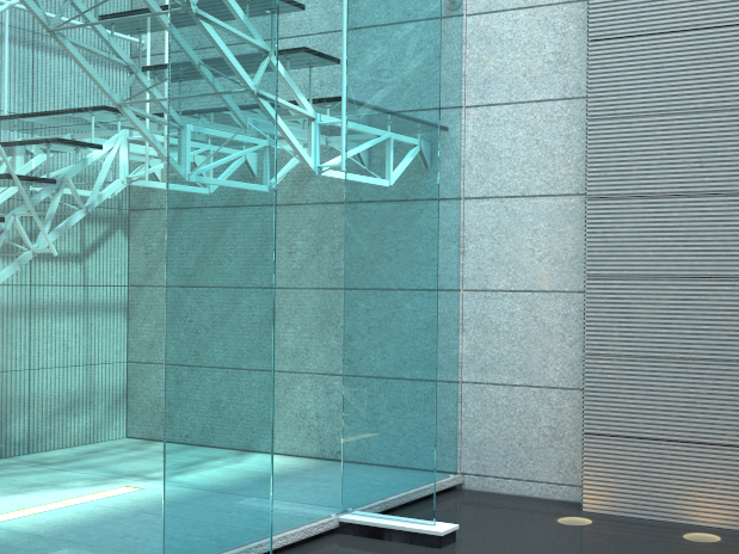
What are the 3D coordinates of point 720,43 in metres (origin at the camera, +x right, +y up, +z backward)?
(1.30, 0.87, -3.90)

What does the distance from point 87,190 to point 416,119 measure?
1319 mm

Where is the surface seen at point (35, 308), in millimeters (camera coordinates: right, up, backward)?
(-824, -78, -2631)

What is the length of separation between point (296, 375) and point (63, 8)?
4.73ft

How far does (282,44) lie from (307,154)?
0.38 metres

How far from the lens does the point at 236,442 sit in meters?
2.89

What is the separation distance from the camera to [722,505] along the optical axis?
3871 millimetres

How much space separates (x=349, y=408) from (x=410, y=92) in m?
1.15

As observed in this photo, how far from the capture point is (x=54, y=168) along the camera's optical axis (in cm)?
268

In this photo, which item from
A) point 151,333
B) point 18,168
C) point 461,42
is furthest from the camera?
point 461,42

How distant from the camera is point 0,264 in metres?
2.54

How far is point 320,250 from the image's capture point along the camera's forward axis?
3.70 metres

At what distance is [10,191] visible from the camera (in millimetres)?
2564

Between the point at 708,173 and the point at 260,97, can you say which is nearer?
the point at 260,97

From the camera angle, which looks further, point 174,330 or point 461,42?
point 461,42

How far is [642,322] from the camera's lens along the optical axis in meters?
4.05

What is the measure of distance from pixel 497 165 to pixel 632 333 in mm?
982

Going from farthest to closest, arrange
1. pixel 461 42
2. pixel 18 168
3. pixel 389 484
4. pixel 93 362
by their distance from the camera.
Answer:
pixel 461 42, pixel 389 484, pixel 93 362, pixel 18 168

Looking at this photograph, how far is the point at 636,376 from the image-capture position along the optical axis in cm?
405

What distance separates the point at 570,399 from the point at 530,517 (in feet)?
1.88

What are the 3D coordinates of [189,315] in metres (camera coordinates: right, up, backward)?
(-0.51, -0.11, -2.99)

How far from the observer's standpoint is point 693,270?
395 centimetres

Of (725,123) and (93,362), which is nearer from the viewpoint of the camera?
(93,362)
